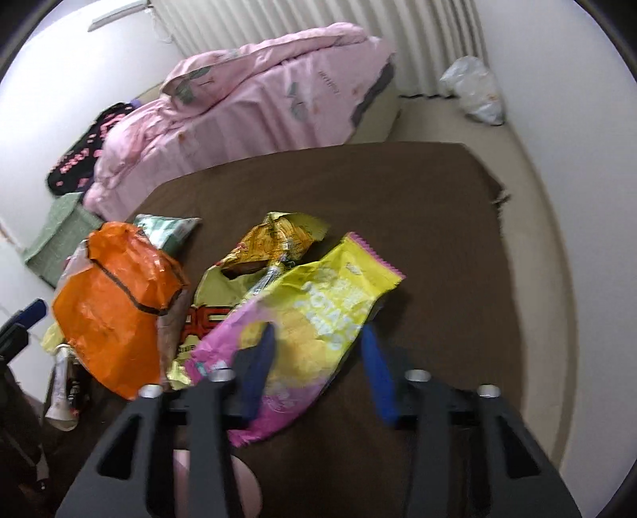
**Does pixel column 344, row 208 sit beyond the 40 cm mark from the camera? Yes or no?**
No.

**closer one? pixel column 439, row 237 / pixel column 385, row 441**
pixel column 385, row 441

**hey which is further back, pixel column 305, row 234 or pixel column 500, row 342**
pixel column 305, row 234

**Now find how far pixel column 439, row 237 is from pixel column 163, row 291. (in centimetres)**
18.8

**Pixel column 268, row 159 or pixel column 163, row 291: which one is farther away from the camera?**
pixel column 268, row 159

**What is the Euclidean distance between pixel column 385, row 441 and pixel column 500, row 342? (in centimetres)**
7.9

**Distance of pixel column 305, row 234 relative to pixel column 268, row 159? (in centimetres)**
19.5

